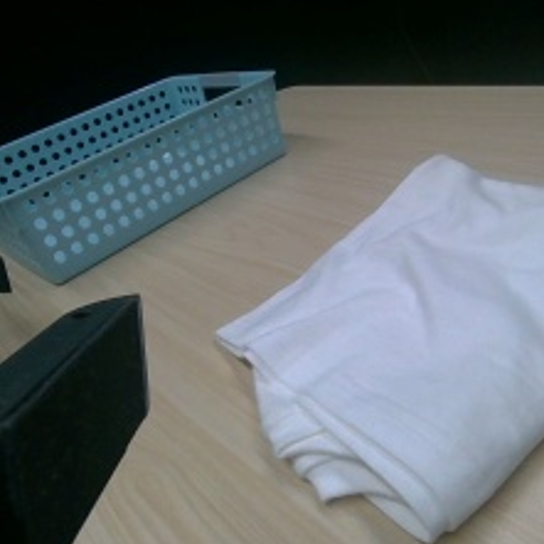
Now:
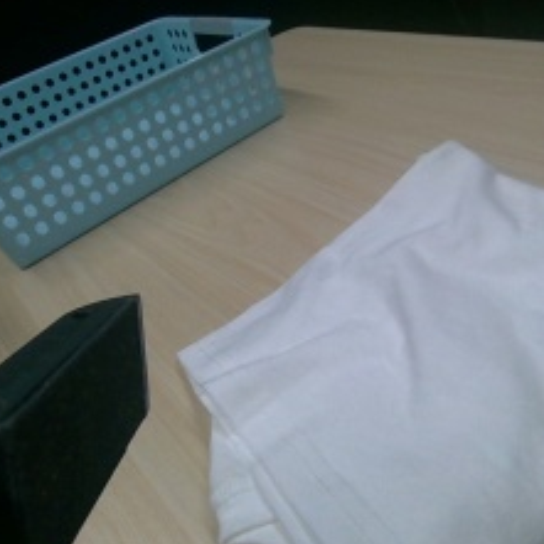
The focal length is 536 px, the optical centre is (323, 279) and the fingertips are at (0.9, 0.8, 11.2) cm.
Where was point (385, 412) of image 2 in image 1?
[405, 347]
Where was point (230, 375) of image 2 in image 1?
[269, 335]
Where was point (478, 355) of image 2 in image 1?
[480, 300]
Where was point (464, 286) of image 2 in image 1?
[462, 255]
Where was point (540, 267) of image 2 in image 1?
[524, 237]
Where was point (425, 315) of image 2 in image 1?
[432, 276]
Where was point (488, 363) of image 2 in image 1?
[488, 303]
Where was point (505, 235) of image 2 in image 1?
[493, 216]
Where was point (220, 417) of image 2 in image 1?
[262, 369]
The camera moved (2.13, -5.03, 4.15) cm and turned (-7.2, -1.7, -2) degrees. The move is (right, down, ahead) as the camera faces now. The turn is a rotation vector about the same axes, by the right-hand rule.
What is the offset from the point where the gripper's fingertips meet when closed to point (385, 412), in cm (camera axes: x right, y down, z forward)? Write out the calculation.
In image 1: (405, 347)
Lens distortion: small
Without the rotation = (405, 347) rotated by (7.2, 1.7, 2) degrees = (419, 283)
Disparity in y = 283 - 412 = -129 px
Pixels from centre = 283 - 279 = 4 px
Depth = (focal length * move down - pixels from centre * move ahead) / disparity = (536 * (-5.03) - 4 * 4.15) / (-129) = (-2696.08 - 16.6) / (-129) = -2712.68 / (-129) = 21.0 cm
Right of the camera = (x - centre x) * depth / focal length = (385 - 323) * 21.0 / 536 = 2.4 cm
Down from the camera = (y - centre y) * depth / focal length = (412 - 279) * 21.0 / 536 = 5.2 cm
From the fingertips = (right, down, depth) - fingertips = (2.4, 5.2, 21.0) - (0.9, 0.8, 11.2) = (1.5, 4.4, 9.8) cm
If I closed now, would that point be between the fingertips? no
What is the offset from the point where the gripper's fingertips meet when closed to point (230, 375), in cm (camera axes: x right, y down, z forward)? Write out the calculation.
In image 1: (269, 335)
Lens distortion: small
Without the rotation = (269, 335) rotated by (7.2, 1.7, 2) degrees = (285, 266)
Disparity in y = 266 - 375 = -109 px
Pixels from centre = 266 - 279 = -13 px
Depth = (focal length * move down - pixels from centre * move ahead) / disparity = (536 * (-5.03) - (-13) * 4.15) / (-109) = (-2696.08 - (-53.95)) / (-109) = -2642.13 / (-109) = 24.2 cm
Right of the camera = (x - centre x) * depth / focal length = (230 - 323) * 24.2 / 536 = -4.2 cm
Down from the camera = (y - centre y) * depth / focal length = (375 - 279) * 24.2 / 536 = 4.3 cm
From the fingertips = (right, down, depth) - fingertips = (-4.2, 4.3, 24.2) - (0.9, 0.8, 11.2) = (-5.1, 3.5, 13.0) cm
If I closed now, would that point be between the fingertips? no
